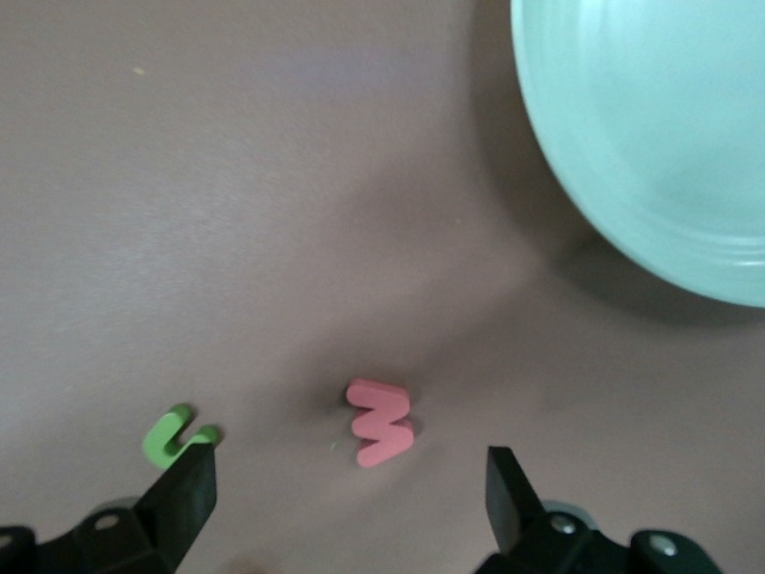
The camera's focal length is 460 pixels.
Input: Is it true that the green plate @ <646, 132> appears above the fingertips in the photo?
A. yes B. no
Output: A.
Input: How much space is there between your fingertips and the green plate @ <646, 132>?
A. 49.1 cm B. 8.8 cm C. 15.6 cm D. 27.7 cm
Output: C.
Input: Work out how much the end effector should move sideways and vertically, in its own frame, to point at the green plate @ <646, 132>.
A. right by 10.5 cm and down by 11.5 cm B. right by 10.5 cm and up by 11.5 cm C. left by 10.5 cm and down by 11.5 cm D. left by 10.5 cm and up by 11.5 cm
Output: B.
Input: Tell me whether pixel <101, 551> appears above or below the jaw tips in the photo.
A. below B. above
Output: A.
